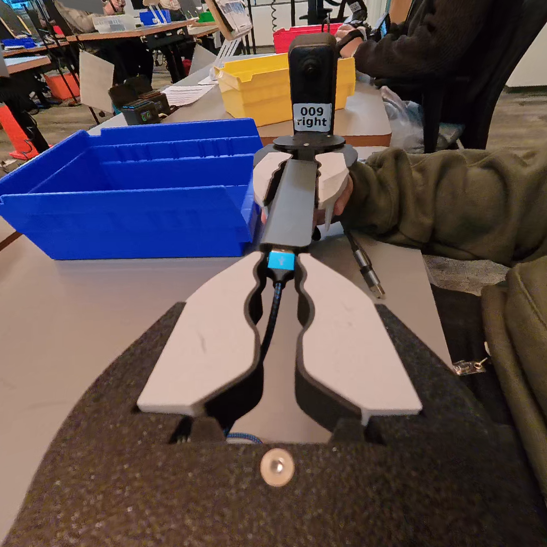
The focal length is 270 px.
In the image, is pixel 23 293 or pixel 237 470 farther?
pixel 23 293

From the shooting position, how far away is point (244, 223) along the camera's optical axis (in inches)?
12.07

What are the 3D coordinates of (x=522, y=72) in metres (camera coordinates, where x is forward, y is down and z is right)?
(2.877, -2.115, 2.633)

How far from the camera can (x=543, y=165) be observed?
10.81 inches

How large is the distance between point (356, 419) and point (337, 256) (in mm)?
286

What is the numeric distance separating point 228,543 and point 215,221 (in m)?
0.288

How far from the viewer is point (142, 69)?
10.328 feet

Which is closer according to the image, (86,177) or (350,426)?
(350,426)

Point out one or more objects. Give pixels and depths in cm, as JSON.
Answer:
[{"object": "blue bin", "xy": [123, 197], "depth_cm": 28.6}, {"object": "table", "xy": [59, 324], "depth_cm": 30.0}, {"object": "yellow bin", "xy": [264, 91], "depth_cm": 60.3}, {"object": "loose metal plug", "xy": [368, 272], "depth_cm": 29.5}, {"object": "dark grey hub", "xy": [291, 206], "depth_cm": 18.0}, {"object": "blue USB plug", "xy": [281, 259], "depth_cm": 14.2}]

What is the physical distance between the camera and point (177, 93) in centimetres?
96.7

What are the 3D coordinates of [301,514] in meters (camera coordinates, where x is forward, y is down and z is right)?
(0.042, 0.038, 0.005)

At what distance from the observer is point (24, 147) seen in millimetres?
2704

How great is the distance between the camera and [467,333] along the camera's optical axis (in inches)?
10.62

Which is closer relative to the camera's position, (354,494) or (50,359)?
(354,494)

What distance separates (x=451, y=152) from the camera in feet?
0.996

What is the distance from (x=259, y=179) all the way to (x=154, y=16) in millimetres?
3912

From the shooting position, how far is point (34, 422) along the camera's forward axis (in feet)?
0.744

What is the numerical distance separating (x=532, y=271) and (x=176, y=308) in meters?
0.300
